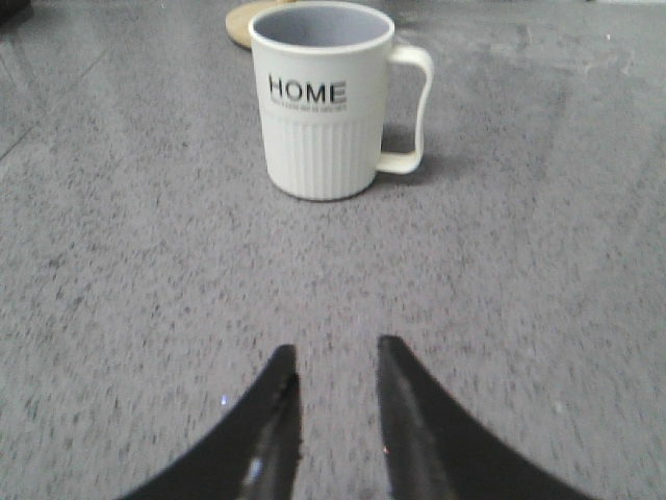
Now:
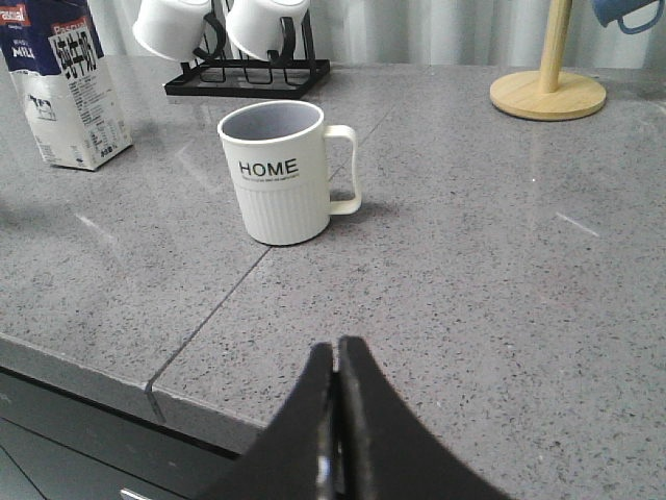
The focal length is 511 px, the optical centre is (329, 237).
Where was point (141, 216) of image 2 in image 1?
out of view
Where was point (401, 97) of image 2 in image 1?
[122, 33]
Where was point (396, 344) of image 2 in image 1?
[100, 361]
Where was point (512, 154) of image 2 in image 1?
[253, 94]
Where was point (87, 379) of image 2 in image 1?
out of view
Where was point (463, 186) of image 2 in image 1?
[197, 136]
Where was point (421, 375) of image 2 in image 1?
[134, 399]
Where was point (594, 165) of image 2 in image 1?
hidden
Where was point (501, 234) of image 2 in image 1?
[241, 189]
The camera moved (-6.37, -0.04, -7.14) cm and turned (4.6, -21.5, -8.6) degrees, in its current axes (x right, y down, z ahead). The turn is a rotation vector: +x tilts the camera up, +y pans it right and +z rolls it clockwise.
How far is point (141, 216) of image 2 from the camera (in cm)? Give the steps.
In image 1: out of view, so can't triangulate
Estimated depth ≈ 49.5 cm
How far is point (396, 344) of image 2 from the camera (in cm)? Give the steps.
In image 1: (100, 361)
Lens distortion: small
Without the rotation = (100, 361) rotated by (-4.6, 21.5, 8.6) degrees = (285, 372)
Parallax in x = 285 - 396 = -111 px
Pixels from centre = 285 - 329 = -44 px
Depth = (focal length · move right - pixels from centre · move ahead) / parallax = (511 · (-6.37) - (-44) · (-7.14)) / (-111) = (-3255.07 - 314.16) / (-111) = -3569.23 / (-111) = 32.2 cm
